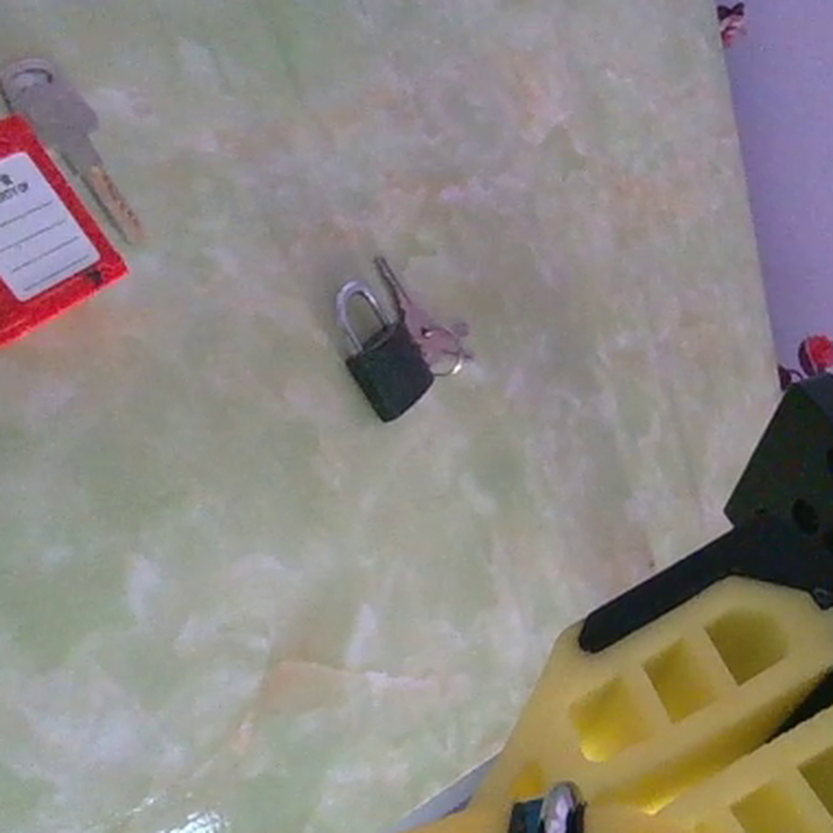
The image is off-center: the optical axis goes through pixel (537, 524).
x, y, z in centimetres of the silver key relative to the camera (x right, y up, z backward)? [-14.2, 12.3, -24.0]
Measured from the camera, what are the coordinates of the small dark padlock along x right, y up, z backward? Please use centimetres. [-5.7, 5.9, -33.0]
